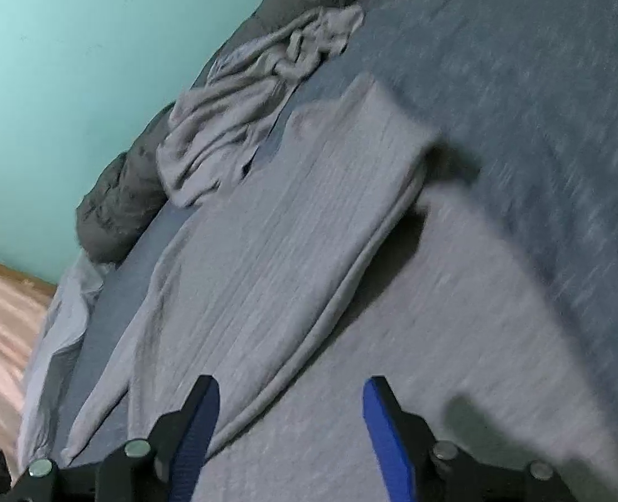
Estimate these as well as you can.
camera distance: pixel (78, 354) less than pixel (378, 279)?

no

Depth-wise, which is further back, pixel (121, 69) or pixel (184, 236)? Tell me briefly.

Seen from the camera, of pixel (121, 69) and pixel (184, 236) the further one is pixel (121, 69).

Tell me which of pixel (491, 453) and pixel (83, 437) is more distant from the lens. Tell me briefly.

Comparing pixel (83, 437) and pixel (491, 453), the more distant object is pixel (83, 437).

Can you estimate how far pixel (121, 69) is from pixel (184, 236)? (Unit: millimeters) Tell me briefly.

Straight-line distance, pixel (184, 236) to pixel (121, 69): 905 millimeters.

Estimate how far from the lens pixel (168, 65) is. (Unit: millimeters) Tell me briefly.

The depth of pixel (168, 65) is 974 millimeters.

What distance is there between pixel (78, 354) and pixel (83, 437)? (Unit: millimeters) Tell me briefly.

As the crow flies, pixel (78, 354) to pixel (83, 437) is 633 millimeters.

